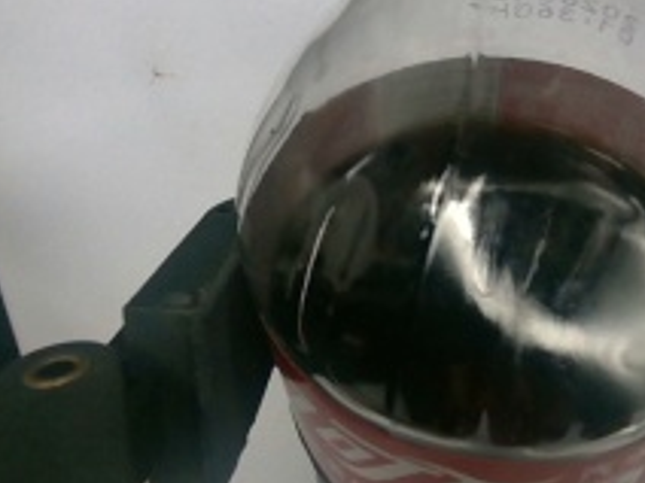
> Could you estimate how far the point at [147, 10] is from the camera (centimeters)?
That's 31 centimeters.
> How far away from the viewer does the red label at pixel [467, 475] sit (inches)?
Its depth is about 3 inches.
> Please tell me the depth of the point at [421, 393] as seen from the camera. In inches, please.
Looks like 3 inches.
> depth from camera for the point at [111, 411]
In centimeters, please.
Looks like 7 centimeters.
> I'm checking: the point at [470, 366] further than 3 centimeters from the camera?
yes
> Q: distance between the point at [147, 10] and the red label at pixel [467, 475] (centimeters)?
Around 29 centimeters, point to point.
